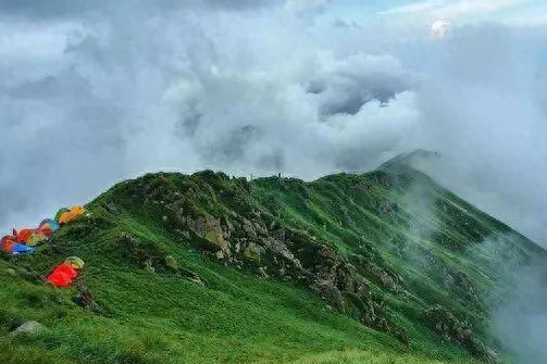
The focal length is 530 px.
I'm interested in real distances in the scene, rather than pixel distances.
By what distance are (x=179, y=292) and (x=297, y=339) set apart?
11.8m

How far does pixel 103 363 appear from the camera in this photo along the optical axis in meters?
14.8

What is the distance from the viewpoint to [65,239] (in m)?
53.7

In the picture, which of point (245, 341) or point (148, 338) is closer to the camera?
point (148, 338)

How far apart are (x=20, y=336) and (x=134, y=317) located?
22.9 meters

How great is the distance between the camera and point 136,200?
6987cm

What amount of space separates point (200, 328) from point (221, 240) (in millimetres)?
27534

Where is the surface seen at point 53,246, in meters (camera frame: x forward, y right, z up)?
(51.40, -20.99, -6.17)

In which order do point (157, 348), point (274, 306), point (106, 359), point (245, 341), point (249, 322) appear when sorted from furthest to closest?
point (274, 306) > point (249, 322) > point (245, 341) > point (157, 348) > point (106, 359)

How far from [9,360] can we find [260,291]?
5330cm

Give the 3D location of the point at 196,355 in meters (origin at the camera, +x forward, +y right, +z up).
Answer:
(25.02, -3.65, -8.24)

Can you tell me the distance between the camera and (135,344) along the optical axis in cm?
1893

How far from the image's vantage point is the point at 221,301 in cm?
5143

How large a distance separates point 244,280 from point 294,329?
14110 mm

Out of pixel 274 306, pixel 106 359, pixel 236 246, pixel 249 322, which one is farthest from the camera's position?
pixel 236 246

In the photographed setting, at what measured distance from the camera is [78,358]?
48.8 feet

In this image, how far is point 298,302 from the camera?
218 ft

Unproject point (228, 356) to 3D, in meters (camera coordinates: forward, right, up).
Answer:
(30.87, -2.60, -10.25)

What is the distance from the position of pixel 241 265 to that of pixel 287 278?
7.93 m

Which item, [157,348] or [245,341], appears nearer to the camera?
[157,348]

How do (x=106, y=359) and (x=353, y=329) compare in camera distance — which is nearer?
(x=106, y=359)

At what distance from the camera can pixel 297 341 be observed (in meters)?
48.6

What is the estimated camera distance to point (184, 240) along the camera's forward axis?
6662 cm
